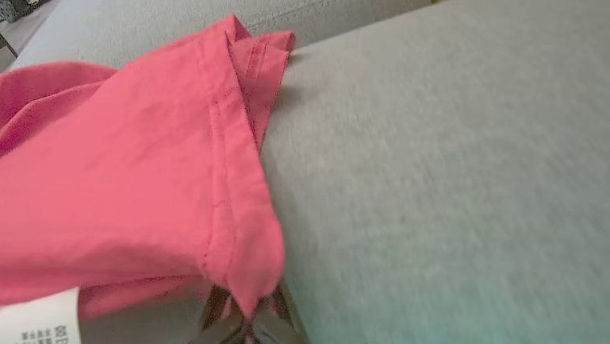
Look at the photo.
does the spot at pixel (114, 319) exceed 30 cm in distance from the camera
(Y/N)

N

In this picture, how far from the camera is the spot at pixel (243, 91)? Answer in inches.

7.4 in

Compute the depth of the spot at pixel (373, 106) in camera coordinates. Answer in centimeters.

17.7 cm

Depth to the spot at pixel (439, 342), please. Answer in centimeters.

9.6 cm

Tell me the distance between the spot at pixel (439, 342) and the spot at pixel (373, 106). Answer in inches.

4.2 in

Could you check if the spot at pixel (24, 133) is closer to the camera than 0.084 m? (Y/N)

N

